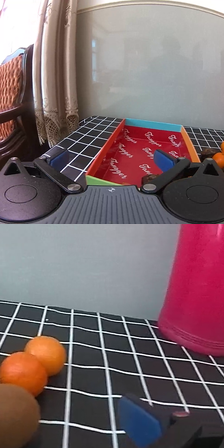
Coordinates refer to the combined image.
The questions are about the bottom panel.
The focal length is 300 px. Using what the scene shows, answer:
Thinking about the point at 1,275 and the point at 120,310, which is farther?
the point at 120,310

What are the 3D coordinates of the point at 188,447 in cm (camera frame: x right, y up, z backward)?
(2.4, -3.2, -8.4)

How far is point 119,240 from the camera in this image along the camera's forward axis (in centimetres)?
46.1

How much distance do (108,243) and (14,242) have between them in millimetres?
147

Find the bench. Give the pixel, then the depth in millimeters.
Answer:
(157,373), 339 millimeters

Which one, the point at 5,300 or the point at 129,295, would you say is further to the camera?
the point at 129,295

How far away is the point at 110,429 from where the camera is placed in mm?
238

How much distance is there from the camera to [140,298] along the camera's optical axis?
503 millimetres

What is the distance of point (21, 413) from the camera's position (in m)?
0.18

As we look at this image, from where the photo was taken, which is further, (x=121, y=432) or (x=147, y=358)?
(x=147, y=358)

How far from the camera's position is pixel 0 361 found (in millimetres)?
288

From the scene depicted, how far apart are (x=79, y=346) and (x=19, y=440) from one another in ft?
0.63

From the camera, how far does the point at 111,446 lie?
0.22m

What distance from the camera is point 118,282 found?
488 millimetres

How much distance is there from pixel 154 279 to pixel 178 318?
0.10m

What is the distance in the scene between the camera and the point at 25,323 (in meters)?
0.38

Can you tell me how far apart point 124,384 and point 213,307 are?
0.18 m

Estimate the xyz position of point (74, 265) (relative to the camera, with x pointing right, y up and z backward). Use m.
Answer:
(-0.058, 0.111, -0.468)
